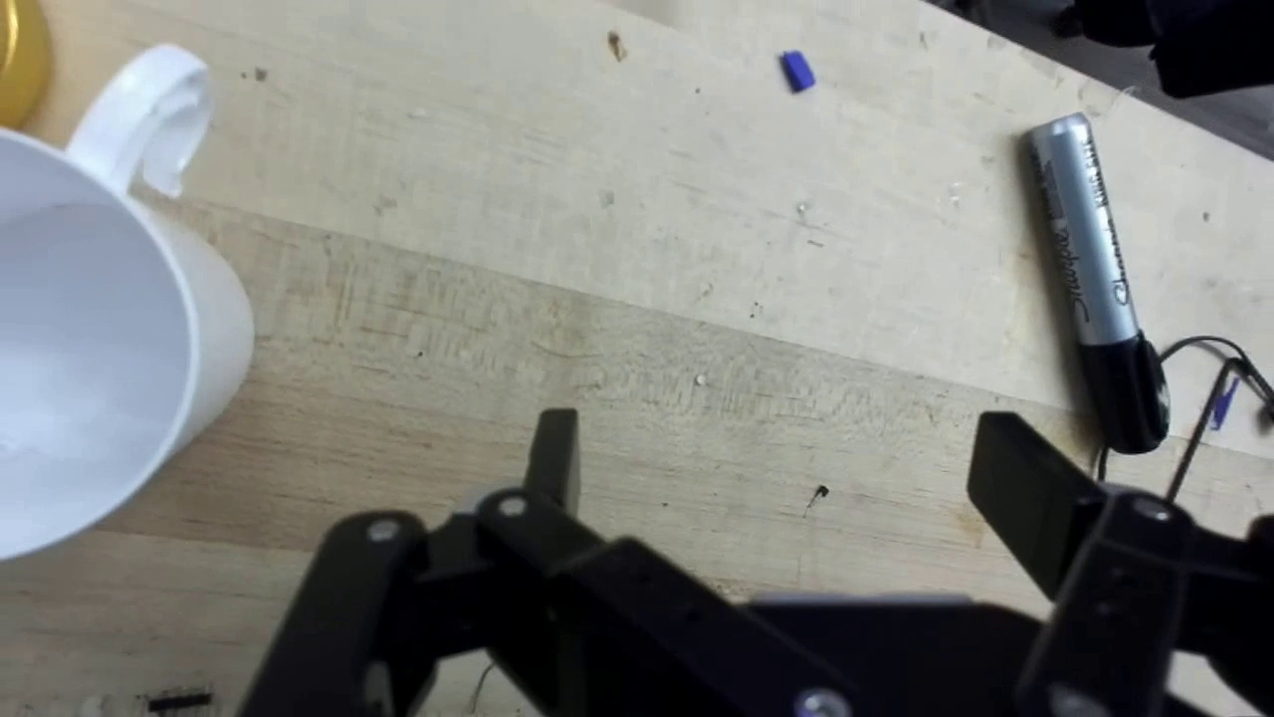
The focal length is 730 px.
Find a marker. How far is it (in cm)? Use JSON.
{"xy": [1091, 240], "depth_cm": 28.6}
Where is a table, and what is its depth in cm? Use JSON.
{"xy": [479, 248], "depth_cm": 22.5}
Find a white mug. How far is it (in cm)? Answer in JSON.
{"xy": [91, 340], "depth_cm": 18.8}
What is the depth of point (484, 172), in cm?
22.4
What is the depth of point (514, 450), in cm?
23.3
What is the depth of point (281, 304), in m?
0.208
